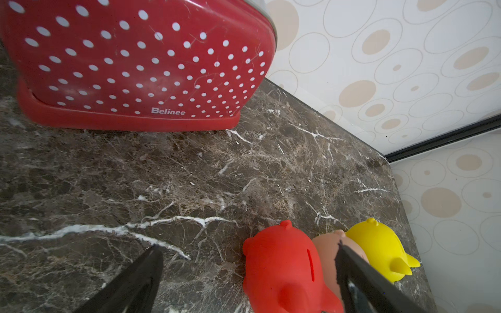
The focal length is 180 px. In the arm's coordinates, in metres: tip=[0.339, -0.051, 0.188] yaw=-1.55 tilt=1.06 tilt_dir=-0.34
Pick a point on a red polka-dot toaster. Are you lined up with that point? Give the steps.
Red polka-dot toaster: pixel (157, 65)
Going straight down, the gripper lands at: (174, 255)
Error right in the picture ≈ -0.072 m
Error up in the picture ≈ 0.155 m
Picture right, in the arm's axes = (cos(yaw), sin(yaw)) = (cos(-1.55), sin(-1.55)) = (0.021, -1.000)
Picture up, in the arm's axes = (-sin(yaw), cos(yaw)) = (1.000, 0.021)
Move = error right × picture right + error up × picture up = -0.072 × (0.021, -1.000) + 0.155 × (1.000, 0.021) = (0.153, 0.075) m
Target = tip + move = (0.339, -0.051) + (0.153, 0.075) = (0.492, 0.024) m
Distance to move = √(0.153² + 0.075²) = 0.170 m
Lined up (within 0.02 m)? 0.170 ≥ 0.02, so no
